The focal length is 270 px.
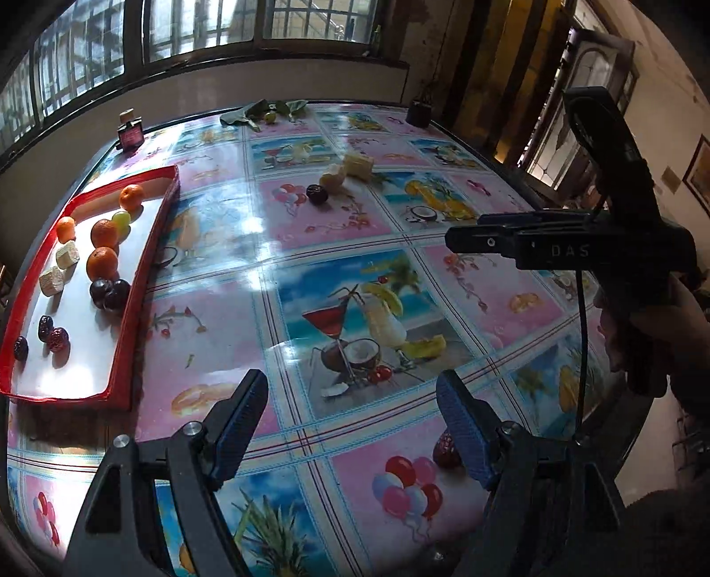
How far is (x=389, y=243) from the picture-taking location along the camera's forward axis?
264 mm

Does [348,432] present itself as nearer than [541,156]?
Yes

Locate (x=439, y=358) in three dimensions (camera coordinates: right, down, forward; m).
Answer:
(0.065, 0.043, 0.191)

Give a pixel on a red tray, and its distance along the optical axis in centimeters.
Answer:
(133,310), 16.0 centimeters

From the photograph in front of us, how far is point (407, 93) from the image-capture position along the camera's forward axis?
120.6cm

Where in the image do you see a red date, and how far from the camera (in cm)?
[443, 451], 14.1 cm

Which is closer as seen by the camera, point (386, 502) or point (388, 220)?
point (386, 502)

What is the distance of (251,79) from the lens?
0.883 metres

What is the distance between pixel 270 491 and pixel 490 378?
0.169 metres

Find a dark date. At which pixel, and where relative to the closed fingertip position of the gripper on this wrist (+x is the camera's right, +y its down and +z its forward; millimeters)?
(316, 194), offset (-38, -148, 145)

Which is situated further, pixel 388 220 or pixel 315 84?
pixel 315 84

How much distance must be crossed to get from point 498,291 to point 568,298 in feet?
0.374

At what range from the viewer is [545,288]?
260 mm

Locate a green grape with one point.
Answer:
(121, 218)

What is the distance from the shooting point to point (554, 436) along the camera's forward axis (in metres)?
0.151

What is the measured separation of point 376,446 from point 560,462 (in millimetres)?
112

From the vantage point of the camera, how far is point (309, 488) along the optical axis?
0.411 ft

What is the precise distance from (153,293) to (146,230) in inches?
3.86

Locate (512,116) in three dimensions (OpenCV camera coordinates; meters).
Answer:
(0.931, -1.067, 1.118)

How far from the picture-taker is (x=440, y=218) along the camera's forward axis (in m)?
0.305

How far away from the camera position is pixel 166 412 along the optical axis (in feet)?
0.463
